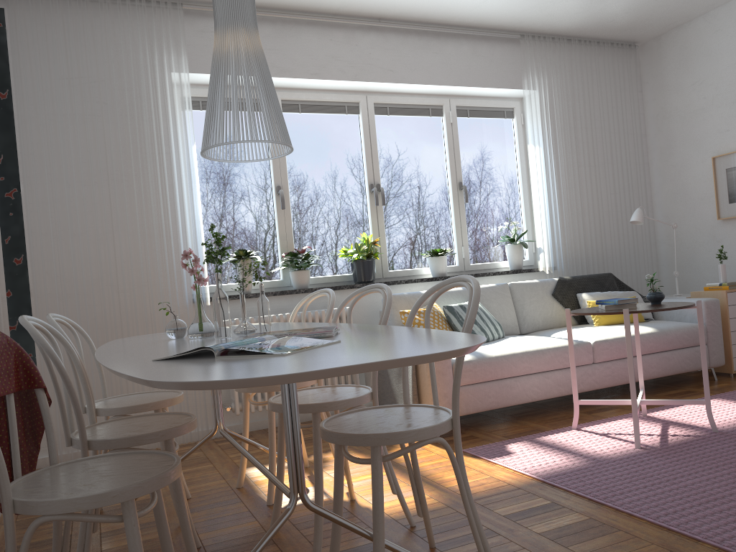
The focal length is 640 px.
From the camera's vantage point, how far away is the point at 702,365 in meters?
3.26

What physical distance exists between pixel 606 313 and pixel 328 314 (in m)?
1.40

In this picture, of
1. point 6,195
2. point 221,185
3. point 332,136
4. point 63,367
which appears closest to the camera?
point 63,367

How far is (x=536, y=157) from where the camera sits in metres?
5.30

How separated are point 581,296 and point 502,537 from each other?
3098 mm

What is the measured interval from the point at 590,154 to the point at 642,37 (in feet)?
3.95

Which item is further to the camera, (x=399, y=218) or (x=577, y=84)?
(x=577, y=84)

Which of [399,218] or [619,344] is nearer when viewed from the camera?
[619,344]

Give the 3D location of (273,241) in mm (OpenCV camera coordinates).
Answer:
(-701, -336, 4729)

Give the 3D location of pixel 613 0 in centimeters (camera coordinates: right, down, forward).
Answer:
(187, -218, 484)

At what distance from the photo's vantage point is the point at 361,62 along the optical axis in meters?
4.79

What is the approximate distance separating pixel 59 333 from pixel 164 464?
0.90 metres

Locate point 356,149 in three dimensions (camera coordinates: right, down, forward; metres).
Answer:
(-0.09, -1.09, 5.02)

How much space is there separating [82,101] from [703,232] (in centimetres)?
493

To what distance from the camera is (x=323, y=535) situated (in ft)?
7.82

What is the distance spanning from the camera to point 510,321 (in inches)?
187

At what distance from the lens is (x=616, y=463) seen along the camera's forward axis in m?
2.88

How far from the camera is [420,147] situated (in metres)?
5.25

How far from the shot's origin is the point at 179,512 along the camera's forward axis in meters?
2.04

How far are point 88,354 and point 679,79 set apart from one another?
5219 millimetres

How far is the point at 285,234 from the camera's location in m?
4.73

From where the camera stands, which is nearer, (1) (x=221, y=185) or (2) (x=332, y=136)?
(1) (x=221, y=185)

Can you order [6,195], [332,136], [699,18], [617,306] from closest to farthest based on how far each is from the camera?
[617,306] < [6,195] < [332,136] < [699,18]
